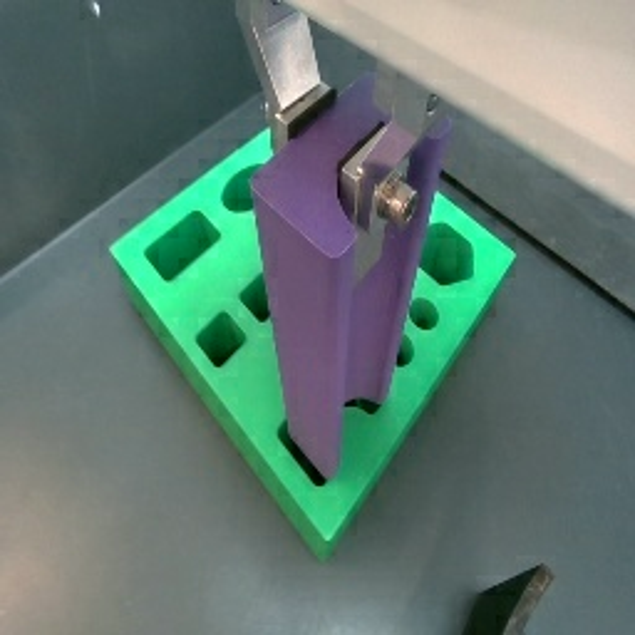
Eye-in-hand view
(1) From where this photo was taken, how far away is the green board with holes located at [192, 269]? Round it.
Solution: 29 cm
